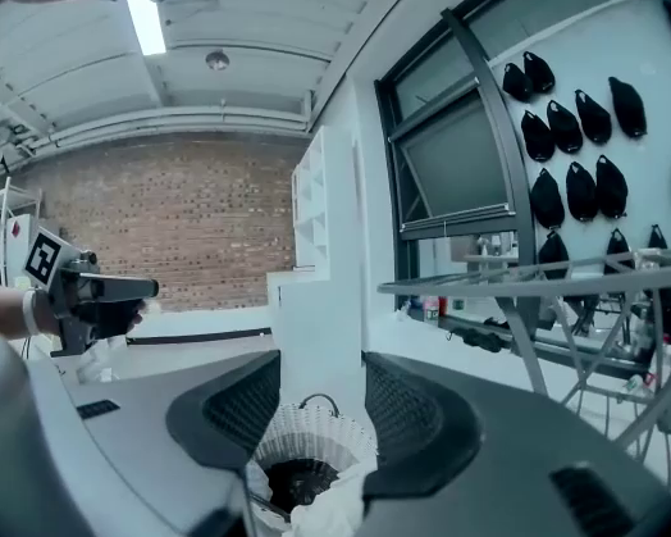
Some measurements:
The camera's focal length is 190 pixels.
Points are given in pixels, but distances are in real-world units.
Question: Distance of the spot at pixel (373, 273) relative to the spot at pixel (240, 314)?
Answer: about 1.62 m

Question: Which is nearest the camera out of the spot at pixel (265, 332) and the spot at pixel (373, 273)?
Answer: the spot at pixel (373, 273)

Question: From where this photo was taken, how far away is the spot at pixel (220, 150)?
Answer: about 1.89 m

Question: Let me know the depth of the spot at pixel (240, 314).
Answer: about 2.10 m

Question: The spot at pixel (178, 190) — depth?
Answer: about 1.73 m

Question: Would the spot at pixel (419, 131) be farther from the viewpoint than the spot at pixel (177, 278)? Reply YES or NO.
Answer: NO

